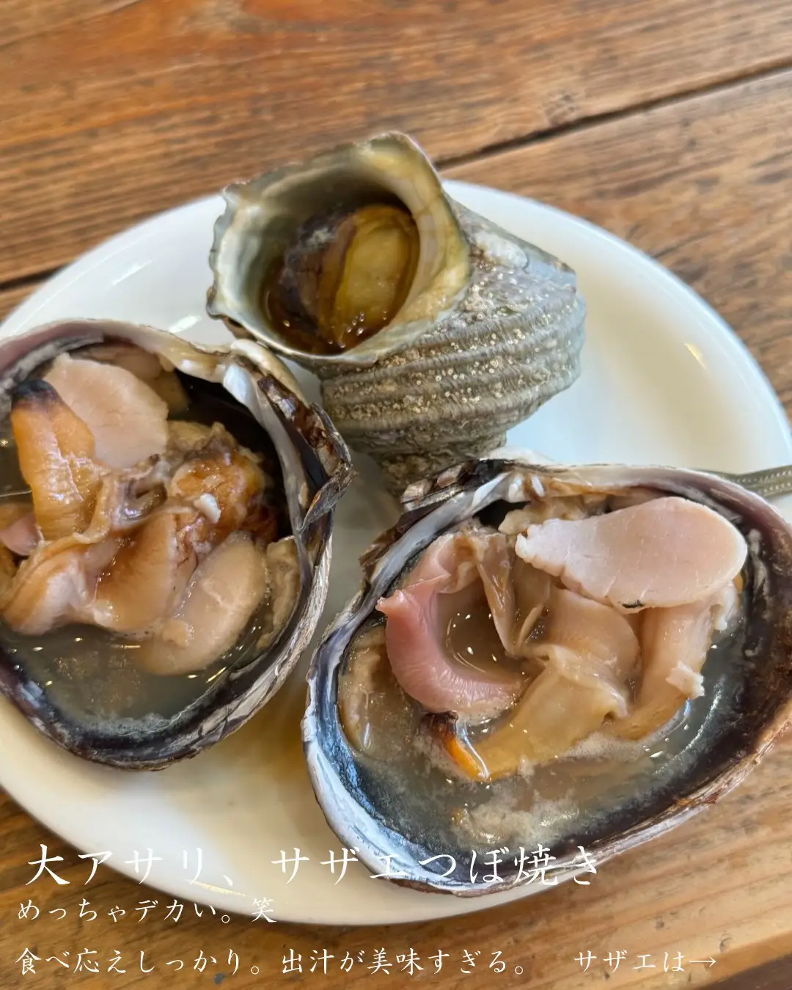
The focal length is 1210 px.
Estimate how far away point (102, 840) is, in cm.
20.8
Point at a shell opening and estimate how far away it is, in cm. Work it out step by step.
Location: (339, 251)
Endpoints: (210, 292), (455, 217)
Apparent size = sqrt((455 - 210)**2 + (292 - 217)**2) = 256 px
Actual size ~ 4.9 cm
Depth = focal length * actual size / apparent size = 1210 * 4.9 / 256 = 23.2 cm
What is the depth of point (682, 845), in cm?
22.7
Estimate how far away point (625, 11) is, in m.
0.292
